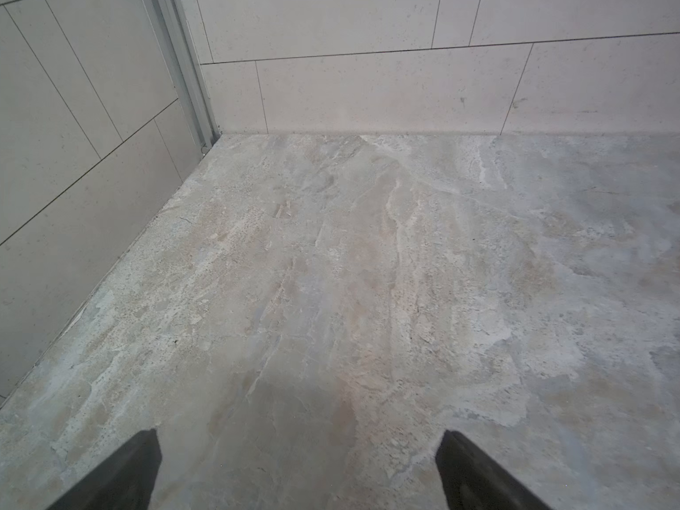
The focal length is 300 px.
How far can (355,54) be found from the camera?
37.5 cm

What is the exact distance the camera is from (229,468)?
0.482 ft

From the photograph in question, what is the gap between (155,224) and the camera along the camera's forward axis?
28.6 centimetres

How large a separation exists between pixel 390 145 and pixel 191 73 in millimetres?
281

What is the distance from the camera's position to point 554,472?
15.4 cm

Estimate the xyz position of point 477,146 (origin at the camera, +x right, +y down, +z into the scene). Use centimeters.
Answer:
(14.7, -10.9, 35.9)

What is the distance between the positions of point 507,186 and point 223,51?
371 millimetres

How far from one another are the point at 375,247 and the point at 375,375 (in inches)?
4.14

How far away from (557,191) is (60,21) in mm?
473

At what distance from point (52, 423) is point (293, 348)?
6.32 inches

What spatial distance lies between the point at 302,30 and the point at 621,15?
0.31 m

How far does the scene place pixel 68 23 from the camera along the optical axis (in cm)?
25.6

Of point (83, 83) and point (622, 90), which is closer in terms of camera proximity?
point (83, 83)

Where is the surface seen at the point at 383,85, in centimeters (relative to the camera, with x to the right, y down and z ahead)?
(4.9, -19.4, 39.2)

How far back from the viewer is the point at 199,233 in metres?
0.28

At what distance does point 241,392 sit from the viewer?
0.572 ft

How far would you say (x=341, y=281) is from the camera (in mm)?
234

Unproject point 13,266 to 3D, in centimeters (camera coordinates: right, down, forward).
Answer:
(-27.9, 0.7, 21.5)

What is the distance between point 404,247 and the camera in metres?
0.26

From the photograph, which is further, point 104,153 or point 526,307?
point 104,153

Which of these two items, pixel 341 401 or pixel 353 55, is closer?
pixel 341 401

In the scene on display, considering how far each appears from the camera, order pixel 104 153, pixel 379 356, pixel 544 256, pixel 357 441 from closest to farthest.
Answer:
pixel 357 441
pixel 379 356
pixel 544 256
pixel 104 153

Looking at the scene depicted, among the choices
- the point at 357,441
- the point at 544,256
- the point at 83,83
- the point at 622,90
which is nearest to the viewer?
the point at 357,441
